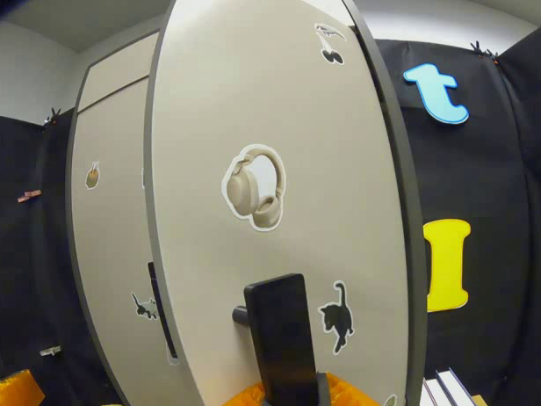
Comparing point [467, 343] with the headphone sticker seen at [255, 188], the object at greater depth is point [467, 343].
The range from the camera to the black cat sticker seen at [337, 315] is 5.3 inches.
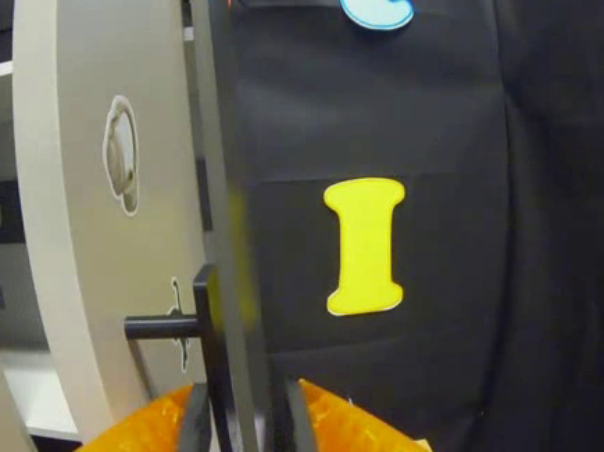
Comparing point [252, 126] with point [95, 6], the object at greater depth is point [252, 126].
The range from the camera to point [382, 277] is 35.7 inches.
